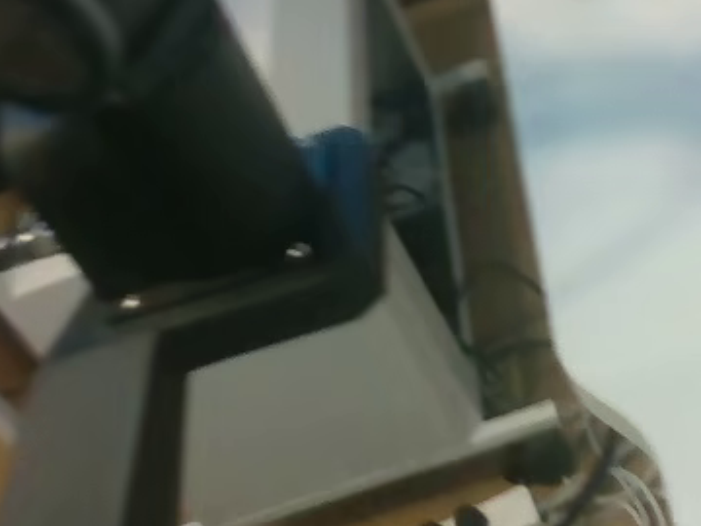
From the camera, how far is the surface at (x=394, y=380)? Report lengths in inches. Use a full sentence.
The distance from the camera to the surface at (x=394, y=380) is 41.5 inches.
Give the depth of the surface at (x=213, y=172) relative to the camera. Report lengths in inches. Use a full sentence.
The surface at (x=213, y=172) appears at a camera distance of 15.3 inches.
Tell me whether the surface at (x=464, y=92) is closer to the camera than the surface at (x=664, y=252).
No.
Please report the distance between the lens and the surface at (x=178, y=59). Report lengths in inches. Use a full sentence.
The range from the camera to the surface at (x=178, y=59) is 14.1 inches.
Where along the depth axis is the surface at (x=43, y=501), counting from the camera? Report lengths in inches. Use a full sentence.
Relative to the camera, the surface at (x=43, y=501) sits at a depth of 15.5 inches.
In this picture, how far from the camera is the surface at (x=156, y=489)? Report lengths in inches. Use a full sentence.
The z-distance from the camera to the surface at (x=156, y=489) is 15.3 inches.
